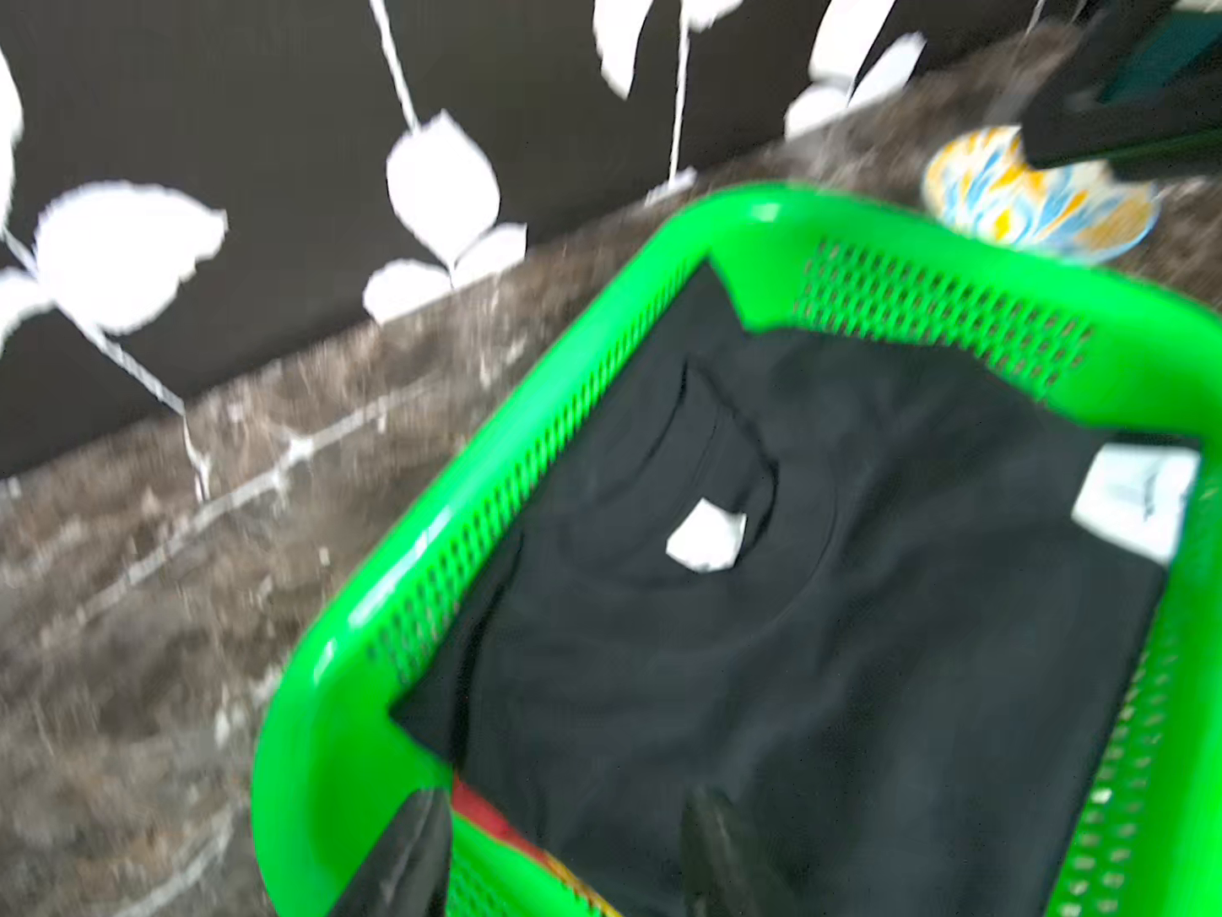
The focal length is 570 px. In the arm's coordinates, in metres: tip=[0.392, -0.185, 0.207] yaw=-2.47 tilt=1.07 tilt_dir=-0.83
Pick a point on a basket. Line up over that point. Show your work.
Basket: pixel (765, 209)
Going straight down, the gripper lands at: (613, 864)
Offset right in the image ≈ 0.094 m
Offset up in the image ≈ 0.259 m
Image right, in the arm's axes = (cos(yaw), sin(yaw)) = (cos(-2.47), sin(-2.47)) = (-0.783, -0.622)
Image up, in the arm's axes = (-sin(yaw), cos(yaw)) = (0.622, -0.783)
Move = offset right × image right + offset up × image up = 0.094 × (-0.783, -0.622) + 0.259 × (0.622, -0.783) = (0.087, -0.261) m
Target = tip + move = (0.392, -0.185) + (0.087, -0.261) = (0.479, -0.446) m
Length of the move = √(0.087² + (-0.261)²) = 0.275 m
Lined up already (within 0.02 m)? 0.275 ≥ 0.02, so no
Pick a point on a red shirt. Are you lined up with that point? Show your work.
Red shirt: pixel (481, 803)
Going straight down, the gripper lands at: (613, 864)
Offset right in the image ≈ -0.055 m
Offset up in the image ≈ 0.022 m
Image right, in the arm's axes = (cos(yaw), sin(yaw)) = (cos(-2.47), sin(-2.47)) = (-0.783, -0.622)
Image up, in the arm's axes = (-sin(yaw), cos(yaw)) = (0.622, -0.783)
Move = offset right × image right + offset up × image up = -0.055 × (-0.783, -0.622) + 0.022 × (0.622, -0.783) = (0.057, 0.017) m
Target = tip + move = (0.392, -0.185) + (0.057, 0.017) = (0.449, -0.168) m
Length of the move = √(0.057² + 0.017²) = 0.059 m
Lined up (within 0.02 m)? 0.059 ≥ 0.02, so no
